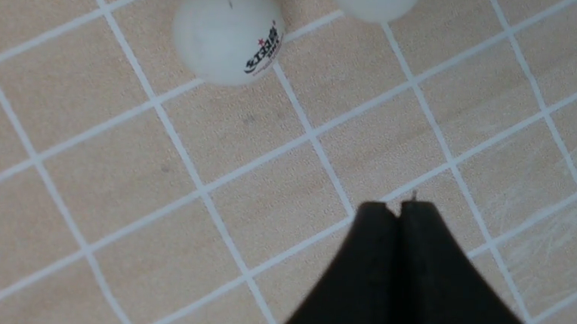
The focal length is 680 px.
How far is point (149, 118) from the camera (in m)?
0.265
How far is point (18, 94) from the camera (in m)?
0.256
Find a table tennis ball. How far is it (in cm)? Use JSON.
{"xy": [229, 23], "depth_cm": 23.4}
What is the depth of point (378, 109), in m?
0.283
